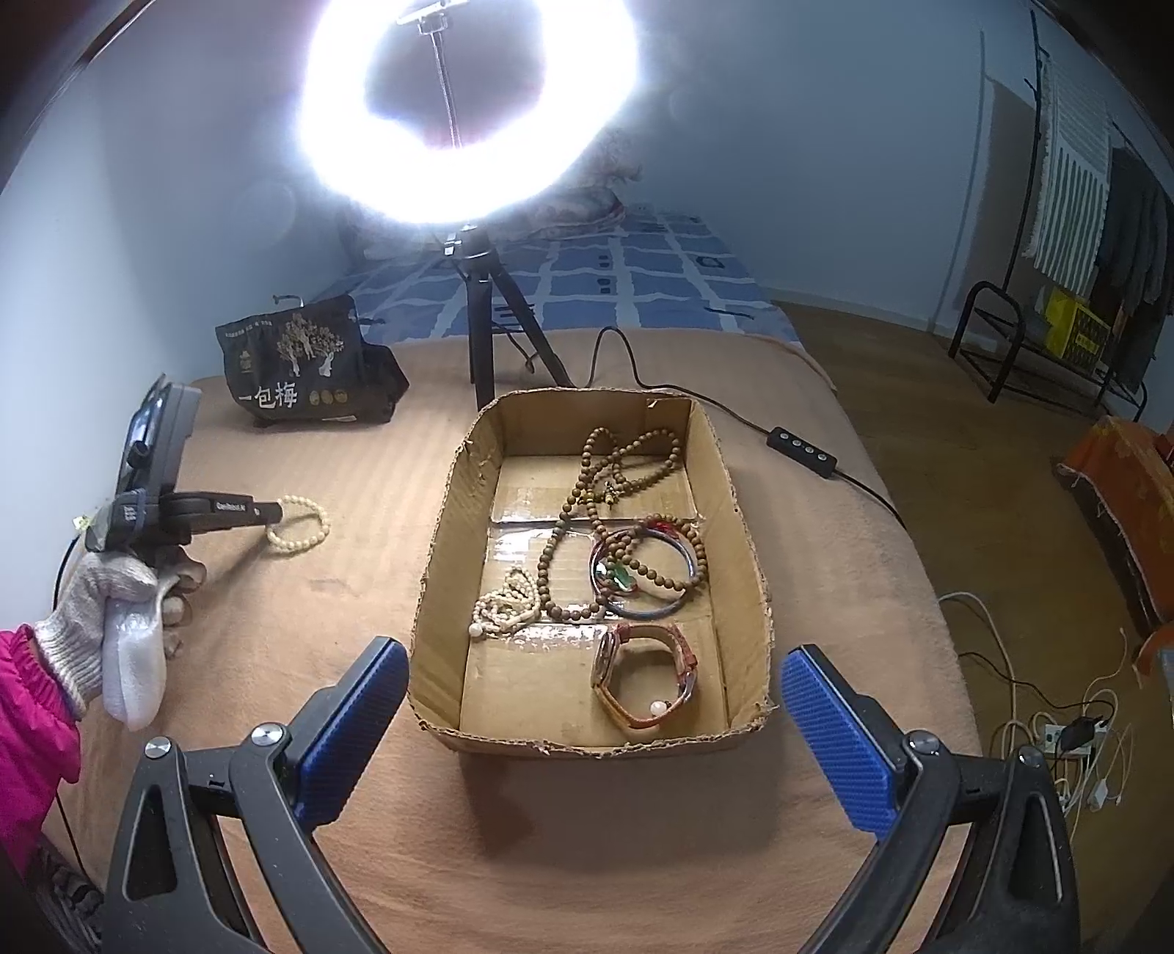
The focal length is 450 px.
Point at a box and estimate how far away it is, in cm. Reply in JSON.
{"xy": [515, 693], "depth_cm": 24.4}
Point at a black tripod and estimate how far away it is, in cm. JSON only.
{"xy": [470, 246], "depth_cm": 32.7}
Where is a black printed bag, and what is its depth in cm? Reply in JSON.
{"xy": [303, 362], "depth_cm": 39.7}
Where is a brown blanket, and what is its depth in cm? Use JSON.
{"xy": [735, 849], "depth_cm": 18.3}
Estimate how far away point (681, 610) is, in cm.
28.3
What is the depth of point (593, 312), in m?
0.645
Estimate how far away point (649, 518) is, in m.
0.325
